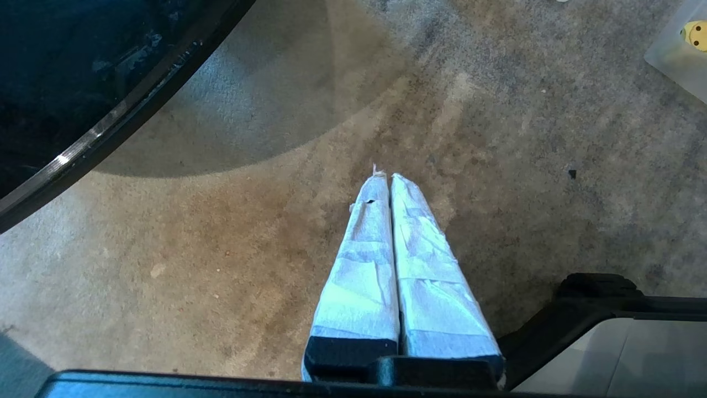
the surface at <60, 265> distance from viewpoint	60.9 centimeters
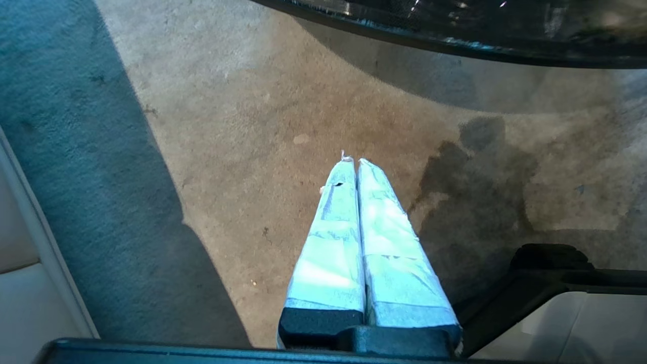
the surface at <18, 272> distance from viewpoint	40.3 centimeters
